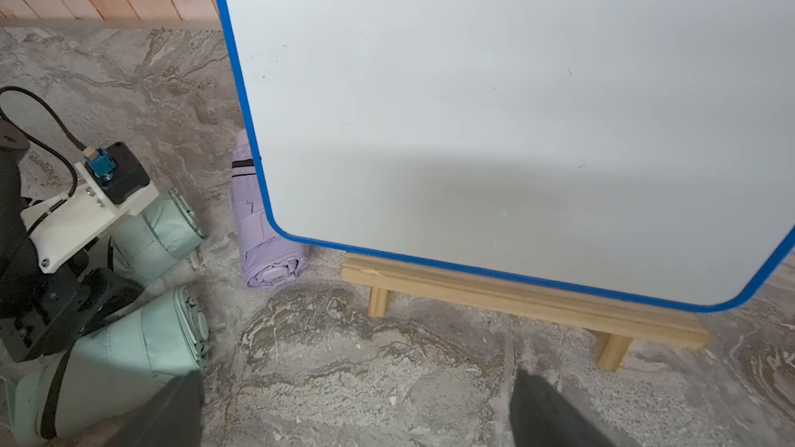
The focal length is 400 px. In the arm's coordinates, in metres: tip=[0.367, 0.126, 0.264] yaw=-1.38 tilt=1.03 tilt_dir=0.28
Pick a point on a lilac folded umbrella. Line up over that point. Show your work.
Lilac folded umbrella: at (267, 243)
Spot straight below the gripper: (406, 423)
Gap right in the picture ≈ -0.115 m
Gap up in the picture ≈ 0.124 m
Picture right, in the arm's axes = (cos(yaw), sin(yaw)) = (cos(-1.38), sin(-1.38)) = (0.190, -0.982)
Picture up, in the arm's axes = (-sin(yaw), cos(yaw)) = (0.982, 0.190)
Move = gap right × picture right + gap up × picture up = -0.115 × (0.190, -0.982) + 0.124 × (0.982, 0.190) = (0.100, 0.136) m
New position = tip + move = (0.367, 0.126) + (0.100, 0.136) = (0.467, 0.262) m
Distance to move = √(0.100² + 0.136²) = 0.169 m
Already lined up (within 0.02 m)? 0.169 ≥ 0.02, so no
